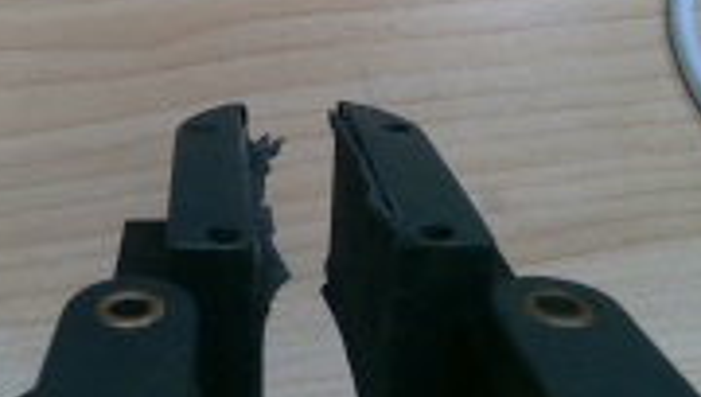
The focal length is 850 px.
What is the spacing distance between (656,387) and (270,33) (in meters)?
0.158

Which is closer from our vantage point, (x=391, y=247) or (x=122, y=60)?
(x=391, y=247)

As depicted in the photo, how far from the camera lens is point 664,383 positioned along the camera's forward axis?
69mm

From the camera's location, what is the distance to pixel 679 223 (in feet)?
0.669

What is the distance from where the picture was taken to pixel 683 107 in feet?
0.732

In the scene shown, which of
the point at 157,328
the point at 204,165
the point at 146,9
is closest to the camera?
the point at 157,328

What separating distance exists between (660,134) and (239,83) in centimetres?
10.1

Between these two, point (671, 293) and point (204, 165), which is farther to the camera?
point (671, 293)

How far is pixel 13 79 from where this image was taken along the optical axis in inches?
7.37

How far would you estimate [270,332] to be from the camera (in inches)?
6.69

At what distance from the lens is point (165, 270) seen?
0.260ft

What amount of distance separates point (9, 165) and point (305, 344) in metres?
0.074

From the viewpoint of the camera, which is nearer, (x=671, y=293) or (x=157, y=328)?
(x=157, y=328)

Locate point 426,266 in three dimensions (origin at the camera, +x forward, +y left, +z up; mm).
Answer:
(80, -6, -6)

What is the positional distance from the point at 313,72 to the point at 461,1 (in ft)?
0.161

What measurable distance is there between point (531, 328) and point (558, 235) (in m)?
0.125

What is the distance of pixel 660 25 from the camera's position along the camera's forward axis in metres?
0.238

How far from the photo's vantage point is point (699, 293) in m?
0.196

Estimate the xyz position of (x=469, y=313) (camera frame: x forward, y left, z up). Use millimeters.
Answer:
(82, -10, -10)

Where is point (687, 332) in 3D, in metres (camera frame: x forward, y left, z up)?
(0.190, -0.067, -0.027)

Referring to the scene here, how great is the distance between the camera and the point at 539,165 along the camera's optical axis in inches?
8.06

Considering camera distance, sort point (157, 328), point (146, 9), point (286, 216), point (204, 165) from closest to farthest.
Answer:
1. point (157, 328)
2. point (204, 165)
3. point (286, 216)
4. point (146, 9)

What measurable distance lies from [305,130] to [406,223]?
4.58 inches
